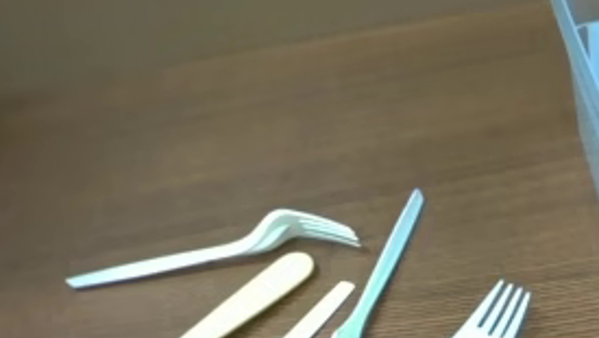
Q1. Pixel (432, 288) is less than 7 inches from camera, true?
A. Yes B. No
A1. B.

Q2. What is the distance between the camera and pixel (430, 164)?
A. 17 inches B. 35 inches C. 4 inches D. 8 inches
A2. A.

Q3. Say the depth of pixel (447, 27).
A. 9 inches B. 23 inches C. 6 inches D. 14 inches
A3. B.

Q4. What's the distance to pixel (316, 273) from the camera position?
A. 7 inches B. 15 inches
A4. B.

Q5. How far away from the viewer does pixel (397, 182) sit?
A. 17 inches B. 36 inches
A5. A.

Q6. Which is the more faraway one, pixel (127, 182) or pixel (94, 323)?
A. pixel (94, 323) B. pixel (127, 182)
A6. B.

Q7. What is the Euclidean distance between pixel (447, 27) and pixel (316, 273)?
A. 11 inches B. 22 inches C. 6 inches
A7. A.

